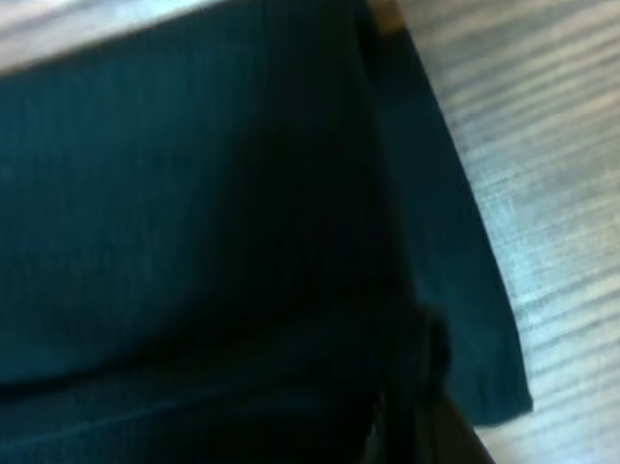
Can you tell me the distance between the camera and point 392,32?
0.482 feet

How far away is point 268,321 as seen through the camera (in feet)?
0.64

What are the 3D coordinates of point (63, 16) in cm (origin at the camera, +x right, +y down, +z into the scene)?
(-6.2, -5.5, 15.2)

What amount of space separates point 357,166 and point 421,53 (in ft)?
0.12

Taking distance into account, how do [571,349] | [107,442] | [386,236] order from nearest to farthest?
[386,236] < [571,349] < [107,442]

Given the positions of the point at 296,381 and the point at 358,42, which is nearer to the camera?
the point at 358,42

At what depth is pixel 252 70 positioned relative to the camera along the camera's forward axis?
154mm

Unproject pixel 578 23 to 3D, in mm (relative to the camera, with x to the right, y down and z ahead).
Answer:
(72, -56, 141)

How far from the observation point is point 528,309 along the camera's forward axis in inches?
7.47

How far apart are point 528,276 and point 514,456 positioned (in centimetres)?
9.0

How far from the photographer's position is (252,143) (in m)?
0.17

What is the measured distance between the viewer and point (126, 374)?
0.684 feet

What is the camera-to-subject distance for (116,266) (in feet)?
0.61

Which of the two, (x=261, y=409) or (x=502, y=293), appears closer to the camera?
(x=502, y=293)

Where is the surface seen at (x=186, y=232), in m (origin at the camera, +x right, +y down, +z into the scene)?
(-0.036, 0.000, 0.180)

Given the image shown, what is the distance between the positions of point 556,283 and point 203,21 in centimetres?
13.7

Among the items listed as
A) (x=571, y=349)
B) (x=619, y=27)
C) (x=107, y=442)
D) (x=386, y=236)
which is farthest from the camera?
(x=107, y=442)

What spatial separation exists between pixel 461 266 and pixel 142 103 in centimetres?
10.7

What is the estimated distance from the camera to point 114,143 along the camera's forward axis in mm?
167

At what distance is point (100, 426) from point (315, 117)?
0.14 meters

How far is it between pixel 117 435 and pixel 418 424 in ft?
0.57

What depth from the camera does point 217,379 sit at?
0.671ft
